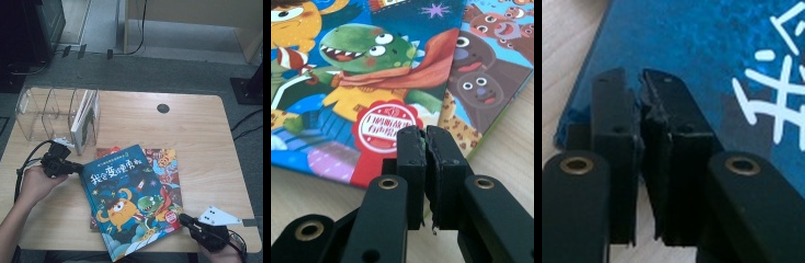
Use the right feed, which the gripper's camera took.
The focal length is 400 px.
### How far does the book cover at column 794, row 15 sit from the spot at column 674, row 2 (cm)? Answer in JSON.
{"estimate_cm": 4.4}

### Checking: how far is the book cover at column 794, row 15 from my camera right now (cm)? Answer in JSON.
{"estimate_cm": 14.4}

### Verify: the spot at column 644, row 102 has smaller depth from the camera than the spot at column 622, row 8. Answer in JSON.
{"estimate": true}

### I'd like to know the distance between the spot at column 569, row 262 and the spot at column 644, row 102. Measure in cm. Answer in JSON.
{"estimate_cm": 4.8}

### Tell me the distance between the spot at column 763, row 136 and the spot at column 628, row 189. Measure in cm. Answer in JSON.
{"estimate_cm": 6.1}

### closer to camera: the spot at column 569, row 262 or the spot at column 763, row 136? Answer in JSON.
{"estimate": "spot at column 569, row 262"}

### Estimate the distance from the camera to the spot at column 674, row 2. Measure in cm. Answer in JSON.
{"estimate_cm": 12.4}

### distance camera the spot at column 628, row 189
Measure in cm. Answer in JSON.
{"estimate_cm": 8.2}

